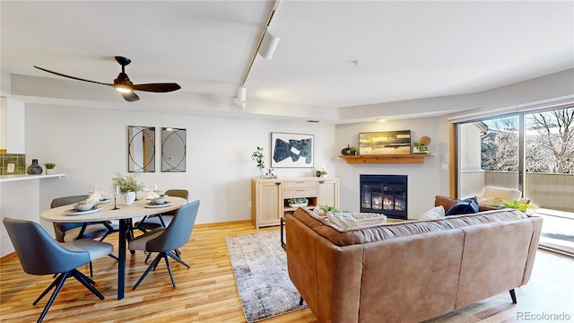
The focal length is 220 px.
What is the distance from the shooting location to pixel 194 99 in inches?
145

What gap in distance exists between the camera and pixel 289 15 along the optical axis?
172cm

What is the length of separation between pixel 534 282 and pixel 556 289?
0.51ft

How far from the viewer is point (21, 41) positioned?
6.80ft

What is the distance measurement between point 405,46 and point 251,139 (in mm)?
3161

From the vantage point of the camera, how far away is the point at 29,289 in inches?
86.7

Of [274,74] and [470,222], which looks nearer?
[470,222]

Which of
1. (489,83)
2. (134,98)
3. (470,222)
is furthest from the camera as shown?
(489,83)

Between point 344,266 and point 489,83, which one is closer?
point 344,266

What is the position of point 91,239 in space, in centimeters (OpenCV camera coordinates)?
(-225, 89, 257)

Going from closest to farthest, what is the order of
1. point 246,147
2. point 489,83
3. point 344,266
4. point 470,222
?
point 344,266 < point 470,222 < point 489,83 < point 246,147

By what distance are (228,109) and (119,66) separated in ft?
5.20

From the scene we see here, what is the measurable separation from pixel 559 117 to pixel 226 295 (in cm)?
479

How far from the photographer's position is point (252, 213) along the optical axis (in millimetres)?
4520

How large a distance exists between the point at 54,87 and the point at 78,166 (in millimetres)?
1241

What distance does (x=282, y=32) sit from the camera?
6.40ft

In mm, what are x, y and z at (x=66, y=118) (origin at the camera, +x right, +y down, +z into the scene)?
(-3485, -674, 3541)

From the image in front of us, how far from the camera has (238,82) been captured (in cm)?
325

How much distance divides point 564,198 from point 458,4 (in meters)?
3.37

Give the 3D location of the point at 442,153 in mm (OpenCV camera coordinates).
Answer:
(3035, -149, 4363)

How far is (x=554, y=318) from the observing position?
1.80 meters

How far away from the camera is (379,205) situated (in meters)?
4.97

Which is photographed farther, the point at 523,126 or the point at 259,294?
the point at 523,126
